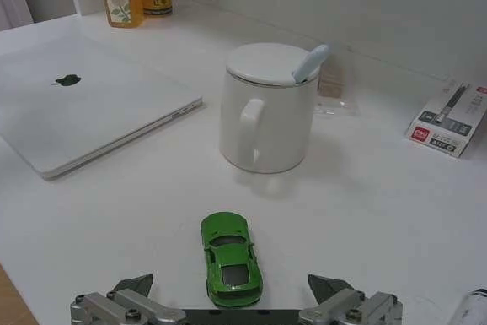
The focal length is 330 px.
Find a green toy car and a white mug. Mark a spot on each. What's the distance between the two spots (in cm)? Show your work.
Green toy car: pixel (231, 268), depth ~ 22.5 cm
White mug: pixel (267, 109), depth ~ 27.6 cm
Difference across the image ~ 12.8 cm
Depth difference = 27.6 - 22.5 = 5.1 cm
Distance = sqrt(difference across the image**2 + depth difference**2) = sqrt(12.8**2 + 5.1**2) = 13.8 cm
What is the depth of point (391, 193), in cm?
31.0
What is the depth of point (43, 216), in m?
0.286
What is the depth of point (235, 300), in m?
0.219
